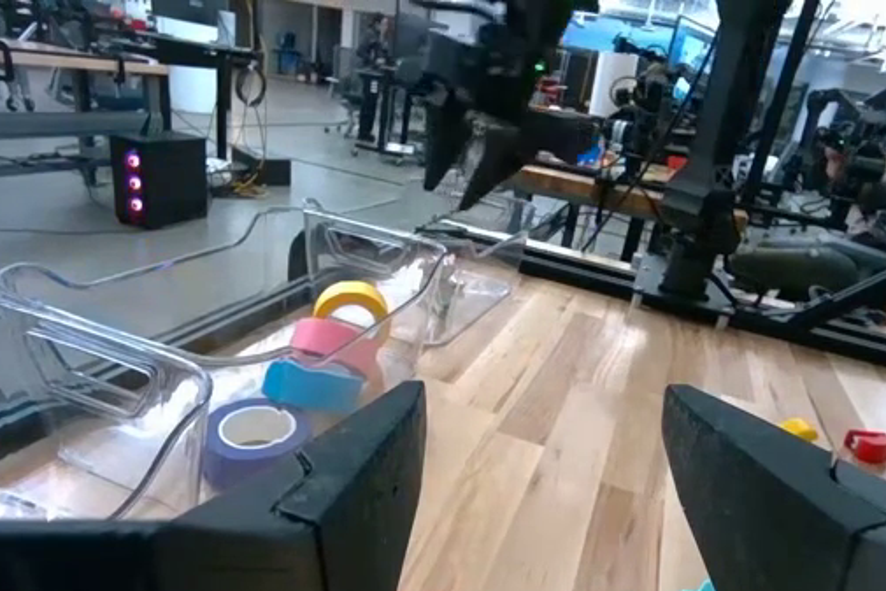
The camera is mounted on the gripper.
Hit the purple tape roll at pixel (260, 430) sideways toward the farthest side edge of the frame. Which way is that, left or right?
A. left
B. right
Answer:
B.
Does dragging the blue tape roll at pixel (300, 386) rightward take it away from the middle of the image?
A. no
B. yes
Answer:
A.
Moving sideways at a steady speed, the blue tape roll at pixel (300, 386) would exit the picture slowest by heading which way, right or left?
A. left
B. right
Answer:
B.
